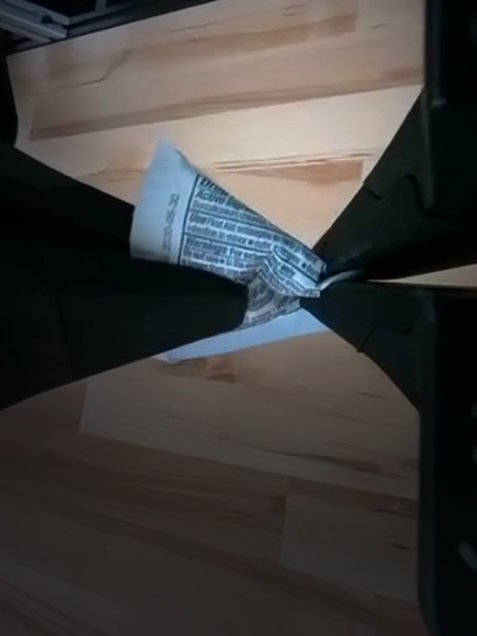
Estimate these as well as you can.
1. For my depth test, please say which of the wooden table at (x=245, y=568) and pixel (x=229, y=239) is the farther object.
wooden table at (x=245, y=568)
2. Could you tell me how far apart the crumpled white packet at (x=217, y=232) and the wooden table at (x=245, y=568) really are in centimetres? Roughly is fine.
21
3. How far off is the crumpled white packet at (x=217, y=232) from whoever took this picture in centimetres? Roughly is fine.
9
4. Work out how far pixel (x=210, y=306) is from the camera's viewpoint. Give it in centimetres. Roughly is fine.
9
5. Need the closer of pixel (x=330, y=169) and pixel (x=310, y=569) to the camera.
pixel (x=310, y=569)
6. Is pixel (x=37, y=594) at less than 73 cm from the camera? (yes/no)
yes
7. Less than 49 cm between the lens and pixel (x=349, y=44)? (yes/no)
yes
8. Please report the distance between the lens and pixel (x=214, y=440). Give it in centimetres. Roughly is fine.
26
